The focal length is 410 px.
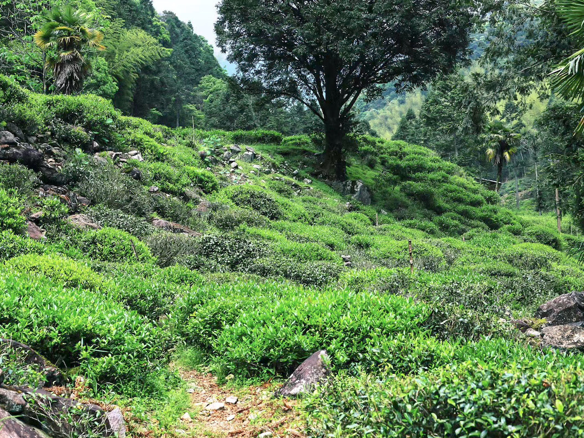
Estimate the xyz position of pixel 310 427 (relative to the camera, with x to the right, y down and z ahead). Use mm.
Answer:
(162, 1816, 3533)

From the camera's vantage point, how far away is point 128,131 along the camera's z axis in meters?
17.1

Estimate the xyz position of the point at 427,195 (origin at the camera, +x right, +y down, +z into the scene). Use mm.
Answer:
(8529, -1475, 25500)

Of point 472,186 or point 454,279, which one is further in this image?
point 472,186

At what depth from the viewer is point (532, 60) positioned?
1758cm

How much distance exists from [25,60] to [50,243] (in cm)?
1721

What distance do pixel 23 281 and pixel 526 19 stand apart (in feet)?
63.7

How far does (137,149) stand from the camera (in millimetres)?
16359

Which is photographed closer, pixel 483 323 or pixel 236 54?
pixel 483 323

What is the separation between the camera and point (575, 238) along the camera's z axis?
28.3 metres

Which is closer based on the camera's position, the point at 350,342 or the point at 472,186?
the point at 350,342

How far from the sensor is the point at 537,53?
16.8 m

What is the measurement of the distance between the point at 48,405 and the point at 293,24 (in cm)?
2160

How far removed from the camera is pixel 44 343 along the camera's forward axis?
165 inches

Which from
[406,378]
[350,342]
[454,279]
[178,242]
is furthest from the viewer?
[178,242]

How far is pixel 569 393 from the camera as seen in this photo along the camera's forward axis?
255 centimetres

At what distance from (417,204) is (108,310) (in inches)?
880

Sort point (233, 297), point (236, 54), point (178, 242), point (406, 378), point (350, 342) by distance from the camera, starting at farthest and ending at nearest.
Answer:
point (236, 54)
point (178, 242)
point (233, 297)
point (350, 342)
point (406, 378)

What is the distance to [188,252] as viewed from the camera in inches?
402

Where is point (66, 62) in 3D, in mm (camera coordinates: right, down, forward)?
(-8992, -6228, 16234)

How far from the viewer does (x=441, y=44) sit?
21.3 m

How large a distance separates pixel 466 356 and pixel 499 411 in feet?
4.53

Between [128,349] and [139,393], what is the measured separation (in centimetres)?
49
